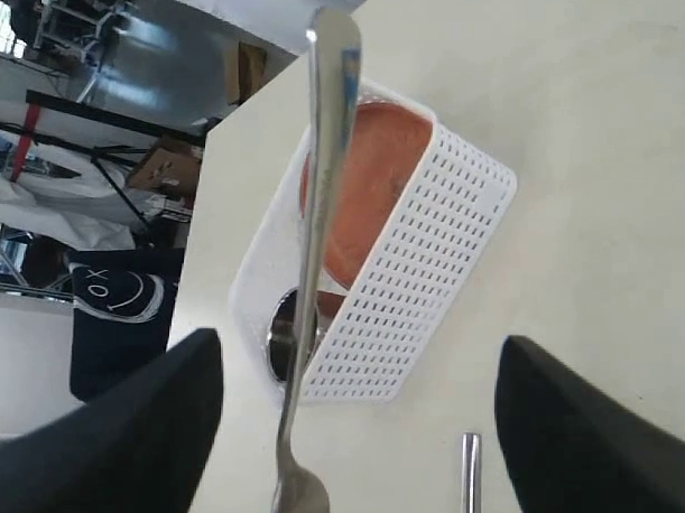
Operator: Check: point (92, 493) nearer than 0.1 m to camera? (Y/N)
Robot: Y
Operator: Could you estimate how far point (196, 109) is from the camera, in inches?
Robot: 130 in
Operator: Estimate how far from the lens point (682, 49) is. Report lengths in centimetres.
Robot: 30 cm
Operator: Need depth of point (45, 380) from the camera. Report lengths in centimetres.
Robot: 280 cm
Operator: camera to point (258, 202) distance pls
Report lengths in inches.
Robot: 27 in
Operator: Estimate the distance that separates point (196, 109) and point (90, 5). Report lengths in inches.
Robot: 106 in
